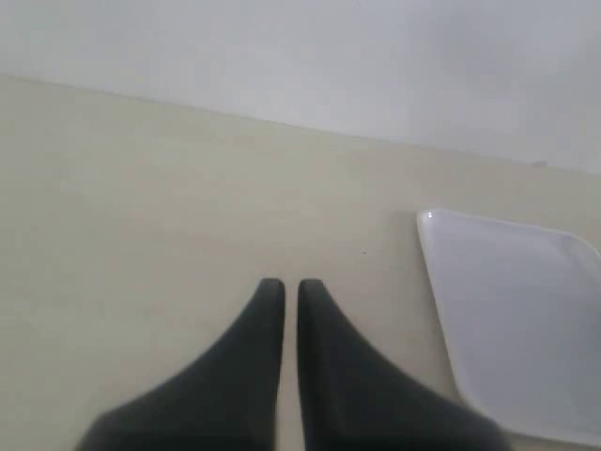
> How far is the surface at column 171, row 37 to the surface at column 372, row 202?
0.31 m
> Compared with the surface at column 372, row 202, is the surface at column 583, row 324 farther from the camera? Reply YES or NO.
NO
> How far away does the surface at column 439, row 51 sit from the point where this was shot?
0.54 m
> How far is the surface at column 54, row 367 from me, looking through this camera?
0.29 m
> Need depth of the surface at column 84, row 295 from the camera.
0.34 m
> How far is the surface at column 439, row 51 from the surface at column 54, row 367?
0.49 m
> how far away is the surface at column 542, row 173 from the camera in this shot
0.62 m
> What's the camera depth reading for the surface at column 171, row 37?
0.55 m
